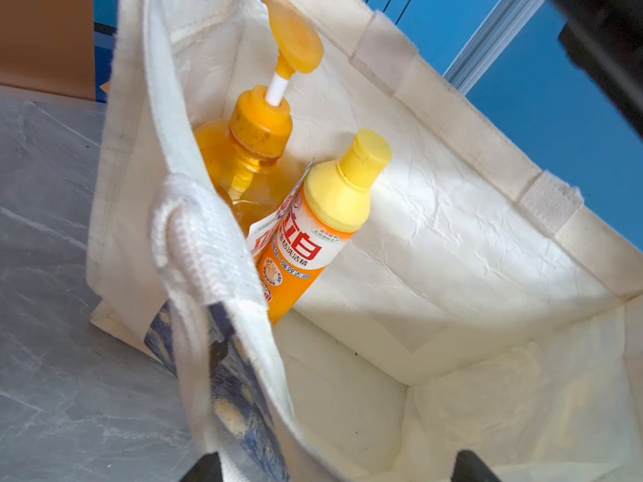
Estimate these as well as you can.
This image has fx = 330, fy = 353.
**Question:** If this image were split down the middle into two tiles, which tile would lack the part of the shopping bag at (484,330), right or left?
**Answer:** left

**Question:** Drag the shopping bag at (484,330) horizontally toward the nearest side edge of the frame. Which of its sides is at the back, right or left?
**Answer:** left

